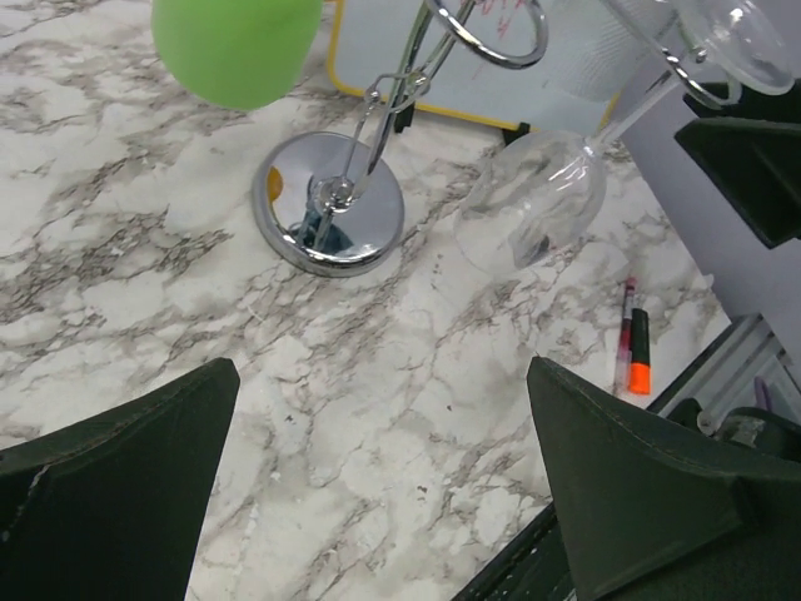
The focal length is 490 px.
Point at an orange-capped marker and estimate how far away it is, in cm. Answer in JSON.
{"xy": [641, 341], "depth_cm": 58.6}
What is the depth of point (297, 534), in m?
0.393
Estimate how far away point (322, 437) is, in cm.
42.1
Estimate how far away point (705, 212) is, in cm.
68.6
